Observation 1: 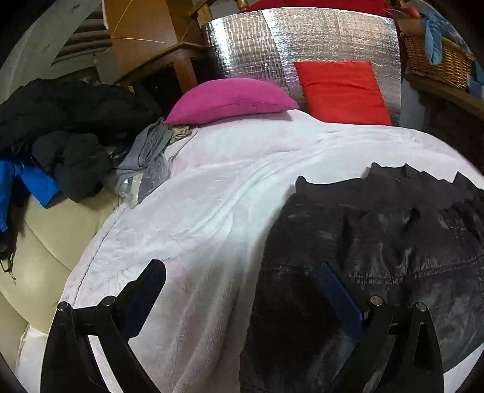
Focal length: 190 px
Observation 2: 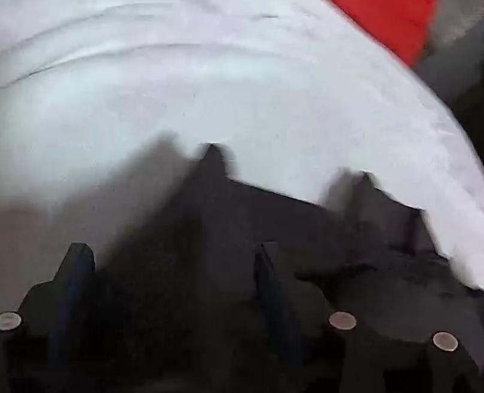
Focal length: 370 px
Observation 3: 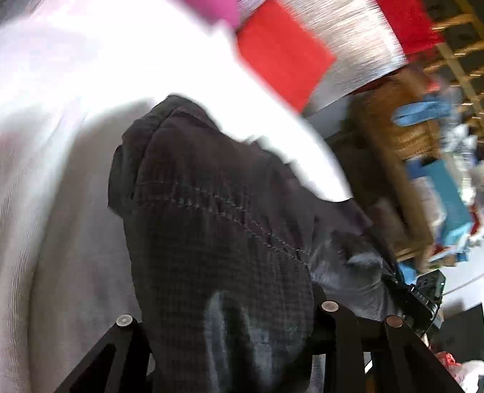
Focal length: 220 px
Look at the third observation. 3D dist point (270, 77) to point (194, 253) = 27 inches
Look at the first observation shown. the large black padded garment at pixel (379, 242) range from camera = 5 inches
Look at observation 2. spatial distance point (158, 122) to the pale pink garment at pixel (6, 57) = 4 inches
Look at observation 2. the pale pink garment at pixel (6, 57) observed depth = 6 inches
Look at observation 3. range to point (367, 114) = 32 inches
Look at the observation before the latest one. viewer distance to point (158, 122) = 8 inches
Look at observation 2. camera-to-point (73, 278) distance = 4 inches
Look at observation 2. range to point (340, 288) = 7 inches
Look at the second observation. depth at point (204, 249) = 6 inches
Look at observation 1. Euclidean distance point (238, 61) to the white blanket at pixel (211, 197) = 30 inches
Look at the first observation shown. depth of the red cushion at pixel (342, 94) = 24 inches
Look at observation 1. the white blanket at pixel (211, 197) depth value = 14 inches
